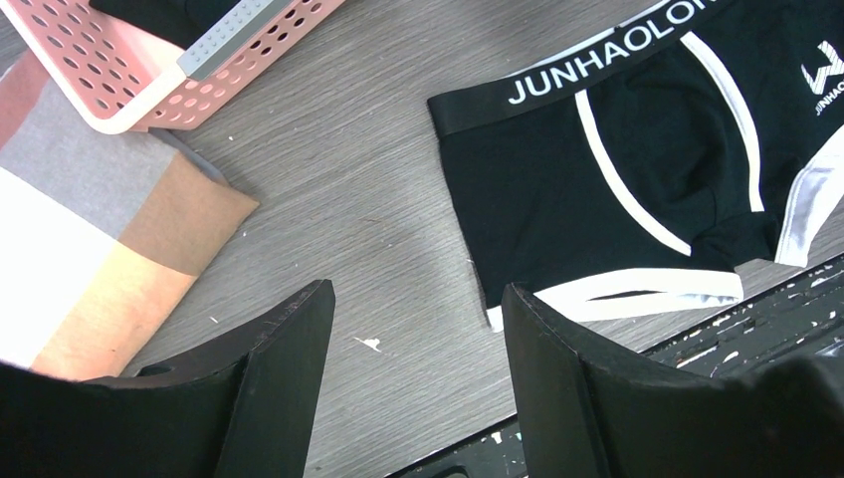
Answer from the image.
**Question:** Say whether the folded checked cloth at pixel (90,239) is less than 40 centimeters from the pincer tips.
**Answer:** Yes

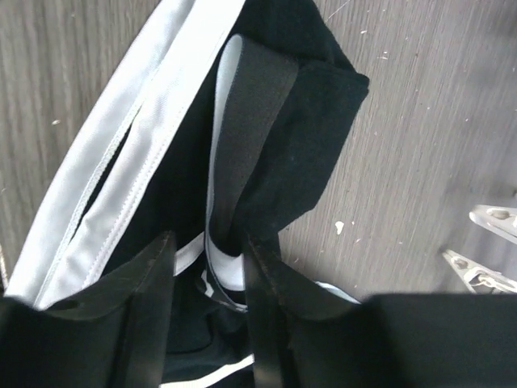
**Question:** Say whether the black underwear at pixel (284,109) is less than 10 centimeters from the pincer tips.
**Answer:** Yes

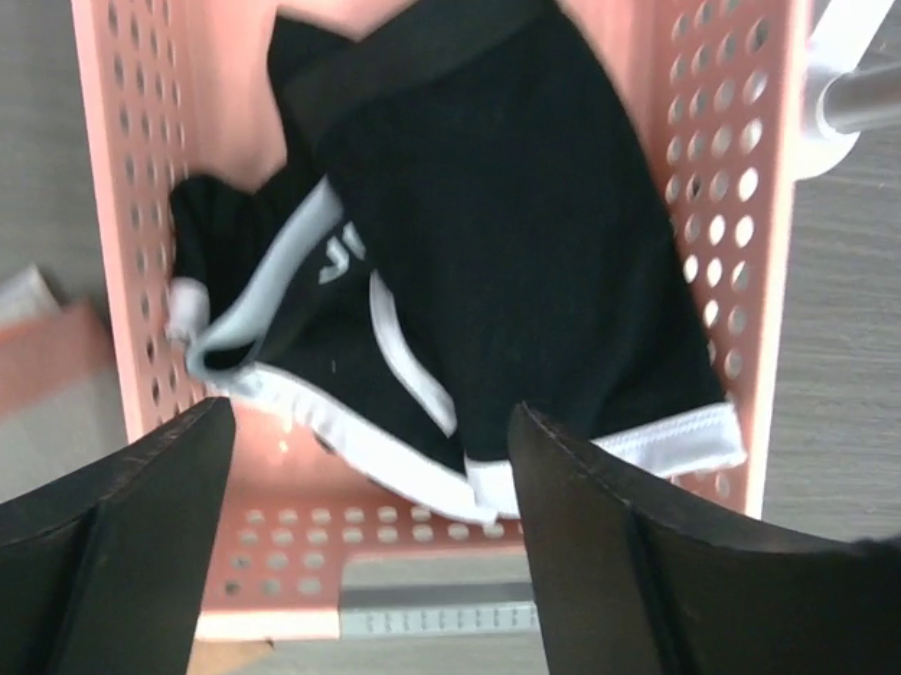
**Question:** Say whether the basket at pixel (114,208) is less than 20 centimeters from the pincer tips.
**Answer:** Yes

